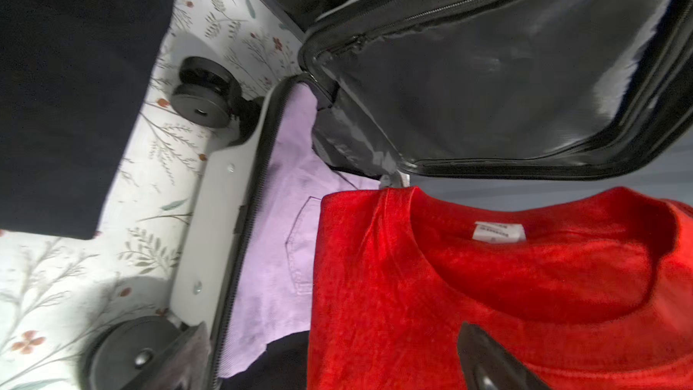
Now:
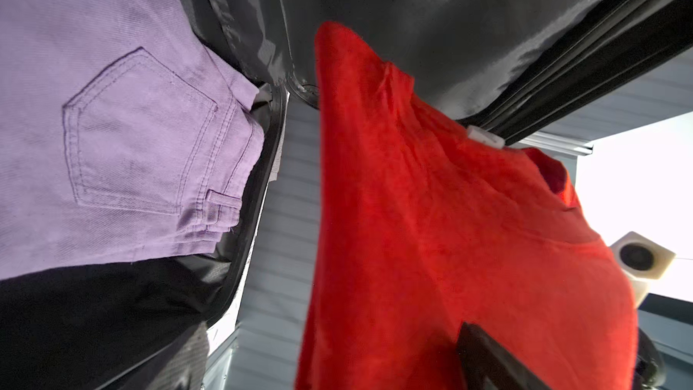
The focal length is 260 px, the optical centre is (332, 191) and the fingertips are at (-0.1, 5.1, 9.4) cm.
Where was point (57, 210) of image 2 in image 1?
[291, 299]
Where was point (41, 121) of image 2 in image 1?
[279, 254]
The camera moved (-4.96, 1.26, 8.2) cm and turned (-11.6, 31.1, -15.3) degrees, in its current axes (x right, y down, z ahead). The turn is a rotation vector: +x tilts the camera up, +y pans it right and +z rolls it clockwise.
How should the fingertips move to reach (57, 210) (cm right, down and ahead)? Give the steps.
Match in image 1: (291, 299)
Lens distortion: small, but non-square pixels can throw off triangulation
Depth ≈ 16.7 cm
Right of the camera = (x − centre x) × depth / focal length = (57 − 332) × 16.7 / 260 = -17.7 cm
Down from the camera = (y − centre y) × depth / focal length = (210 − 191) × 16.7 / 260 = 1.2 cm
Offset = (right, down, depth) − fingertips = (-17.7, 1.2, 16.7) − (-0.1, 5.1, 9.4) = (-17.6, -3.9, 7.3) cm
Between the fingers? no
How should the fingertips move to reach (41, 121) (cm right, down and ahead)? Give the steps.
Match in image 1: (279, 254)
Lens distortion: small, but non-square pixels can throw off triangulation
Depth ≈ 15.1 cm
Right of the camera ≈ -17.0 cm
Down from the camera ≈ -3.8 cm
Offset = (right, down, depth) − fingertips = (-17.0, -3.8, 15.1) − (-0.1, 5.1, 9.4) = (-16.9, -8.9, 5.7) cm
Between the fingers? no
